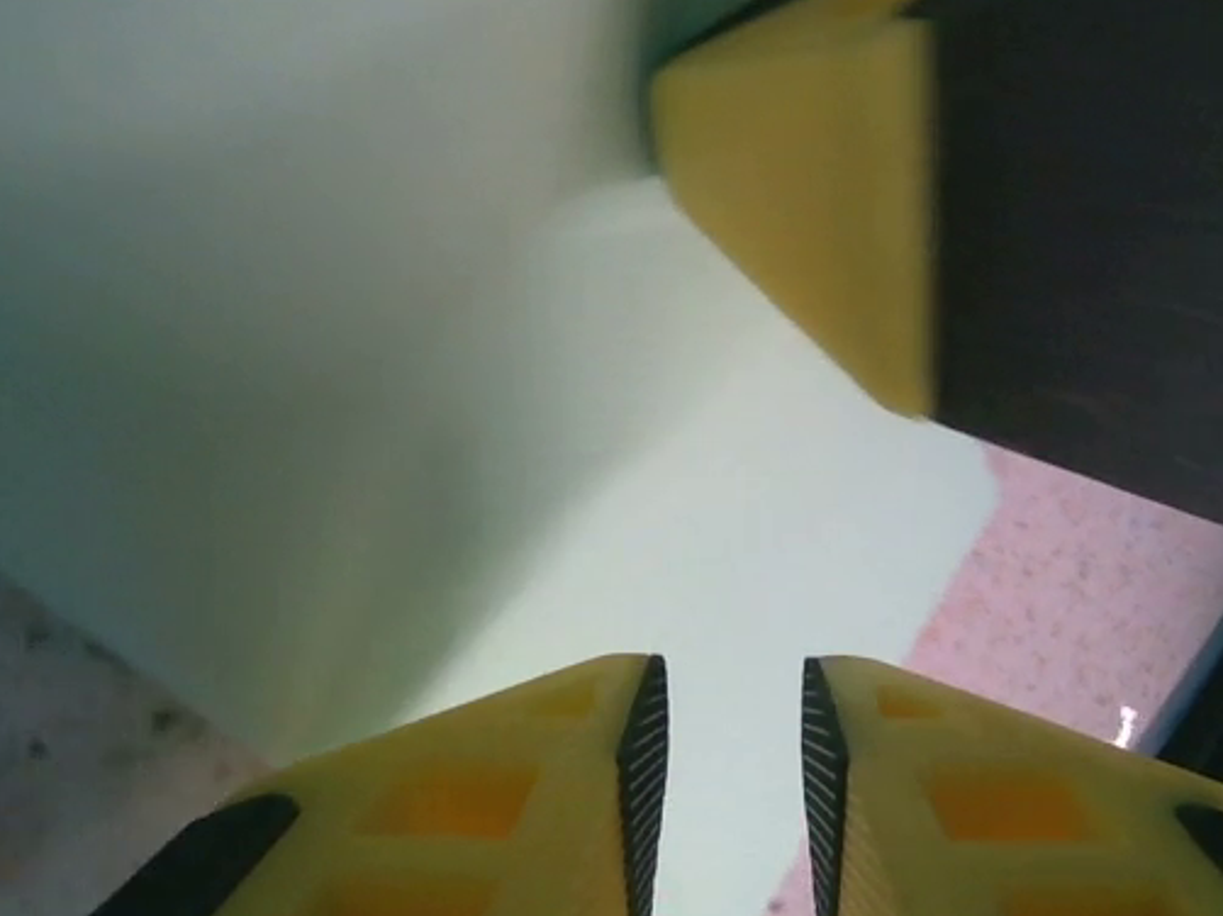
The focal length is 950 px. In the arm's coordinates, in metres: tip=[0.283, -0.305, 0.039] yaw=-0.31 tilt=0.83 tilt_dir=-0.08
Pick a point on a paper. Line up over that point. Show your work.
Paper: pixel (310, 208)
Going straight down, the gripper lands at: (568, 598)
Gap right in the image ≈ -0.025 m
Gap up in the image ≈ 0.049 m
Image right, in the arm's axes = (cos(yaw), sin(yaw)) = (cos(-0.31), sin(-0.31)) = (0.952, -0.305)
Image up, in the arm's axes = (-sin(yaw), cos(yaw)) = (0.305, 0.952)
Move = gap right × image right + gap up × image up = -0.025 × (0.952, -0.305) + 0.049 × (0.305, 0.952) = (-0.009, 0.054) m
Goal = tip + move = (0.283, -0.305) + (-0.009, 0.054) = (0.274, -0.251) m
Distance to move = √((-0.009)² + 0.054²) = 0.055 m
Lined up already (within 0.02 m)? 0.055 ≥ 0.02, so no
